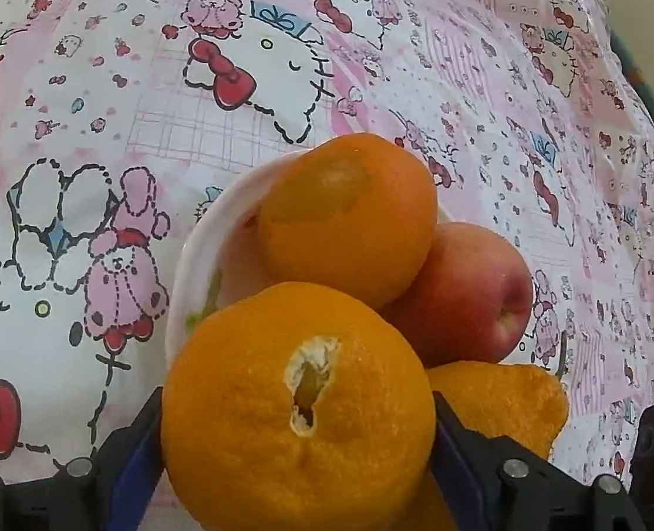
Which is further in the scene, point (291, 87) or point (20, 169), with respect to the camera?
point (291, 87)

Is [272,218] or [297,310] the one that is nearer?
[297,310]

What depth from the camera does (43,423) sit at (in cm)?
9.6

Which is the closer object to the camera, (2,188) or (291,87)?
(2,188)

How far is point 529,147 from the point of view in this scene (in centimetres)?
34.9

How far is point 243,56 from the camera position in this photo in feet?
0.656

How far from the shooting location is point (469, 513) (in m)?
0.065

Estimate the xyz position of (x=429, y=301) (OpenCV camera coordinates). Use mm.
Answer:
(46, 15, 158)

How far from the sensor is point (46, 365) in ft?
0.344

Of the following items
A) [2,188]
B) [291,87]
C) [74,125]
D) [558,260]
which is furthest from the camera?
[558,260]

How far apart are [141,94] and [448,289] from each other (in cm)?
18.1

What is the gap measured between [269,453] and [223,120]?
168 millimetres

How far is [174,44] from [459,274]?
204 millimetres

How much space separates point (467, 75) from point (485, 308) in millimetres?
306

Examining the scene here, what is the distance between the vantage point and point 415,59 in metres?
0.301

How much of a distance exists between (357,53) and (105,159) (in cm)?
21.2

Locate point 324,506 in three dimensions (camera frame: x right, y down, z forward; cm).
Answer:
(0.0, 5.4, 6.9)

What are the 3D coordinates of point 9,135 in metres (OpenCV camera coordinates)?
(-0.151, -0.069, 0.116)

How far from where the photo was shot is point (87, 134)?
139 mm

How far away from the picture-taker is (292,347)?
0.082 m

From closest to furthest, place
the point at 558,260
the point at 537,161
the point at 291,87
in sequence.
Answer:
the point at 291,87 < the point at 558,260 < the point at 537,161

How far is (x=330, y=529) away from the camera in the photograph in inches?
2.69

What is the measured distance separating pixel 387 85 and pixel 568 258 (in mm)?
258
